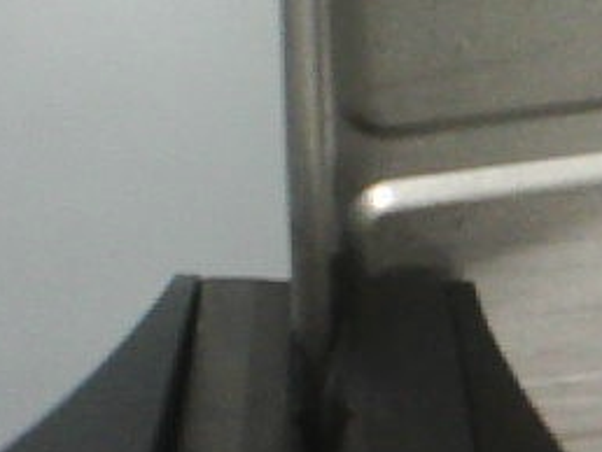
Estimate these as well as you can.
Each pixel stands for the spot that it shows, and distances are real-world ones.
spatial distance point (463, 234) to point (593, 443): 4.6 cm
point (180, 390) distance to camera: 10.2 cm
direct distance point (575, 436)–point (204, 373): 7.0 cm
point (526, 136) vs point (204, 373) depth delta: 2.4 cm
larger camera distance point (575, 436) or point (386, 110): point (575, 436)
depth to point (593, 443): 15.9 cm
